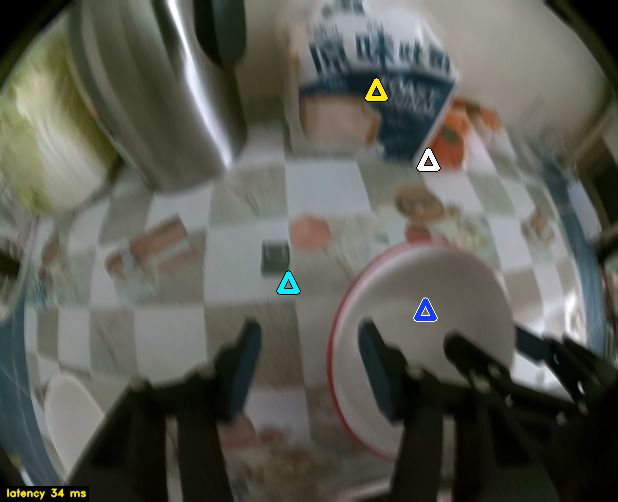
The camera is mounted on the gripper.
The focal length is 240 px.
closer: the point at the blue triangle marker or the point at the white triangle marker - The point at the blue triangle marker
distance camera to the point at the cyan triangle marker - 0.17 m
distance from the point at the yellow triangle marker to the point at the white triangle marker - 0.11 m
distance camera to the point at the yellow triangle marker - 0.13 m
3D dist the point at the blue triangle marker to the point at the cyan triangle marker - 0.10 m
